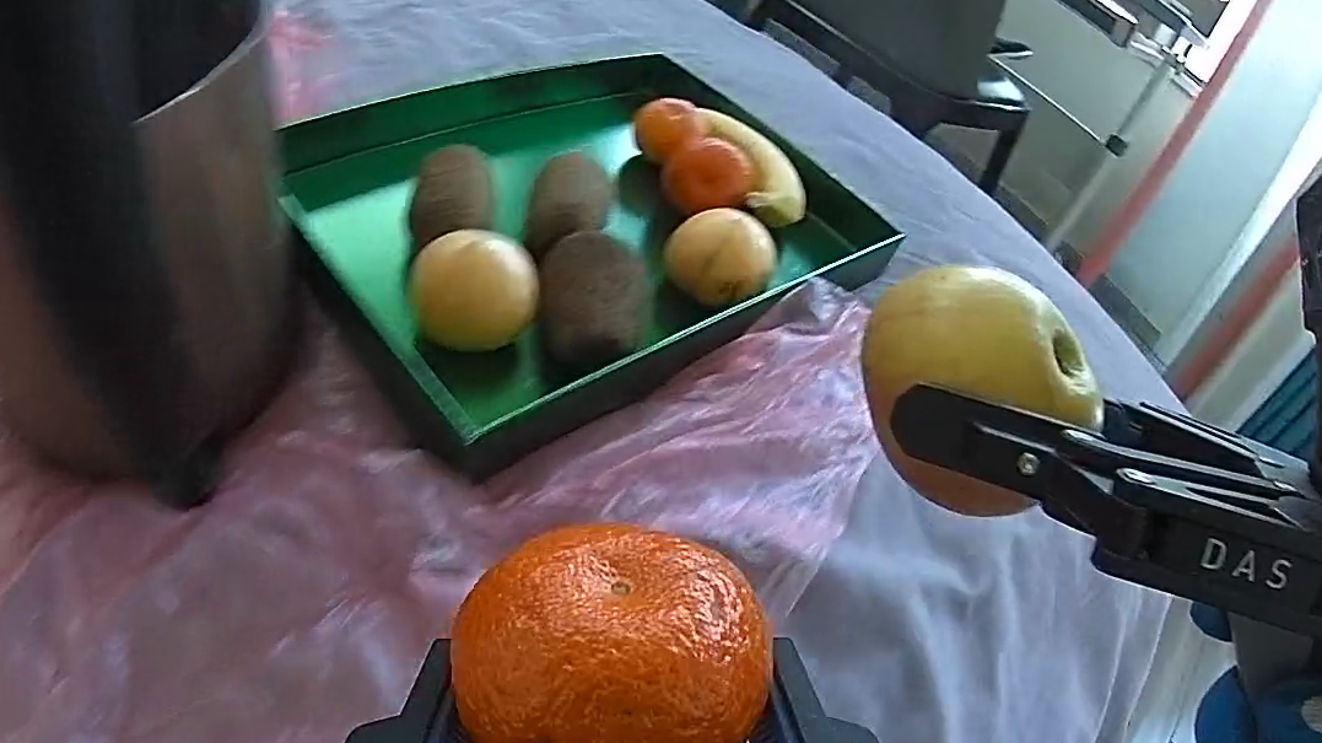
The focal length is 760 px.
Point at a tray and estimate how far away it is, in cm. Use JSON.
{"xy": [382, 177], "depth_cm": 36.6}
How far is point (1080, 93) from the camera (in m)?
1.257
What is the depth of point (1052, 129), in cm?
135.0
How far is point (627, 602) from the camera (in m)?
0.095
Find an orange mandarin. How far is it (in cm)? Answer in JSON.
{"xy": [611, 672], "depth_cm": 8.9}
